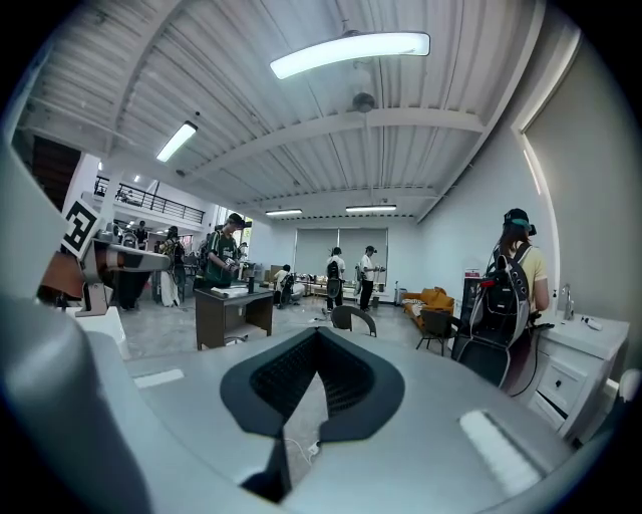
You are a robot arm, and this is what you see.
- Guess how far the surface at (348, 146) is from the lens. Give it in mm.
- 2008 mm
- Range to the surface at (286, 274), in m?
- 4.089 m
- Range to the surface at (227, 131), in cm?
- 167.0 cm
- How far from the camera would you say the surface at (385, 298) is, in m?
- 4.564 m
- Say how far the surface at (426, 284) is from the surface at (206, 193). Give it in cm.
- 668.3 cm
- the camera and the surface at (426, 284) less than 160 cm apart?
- no
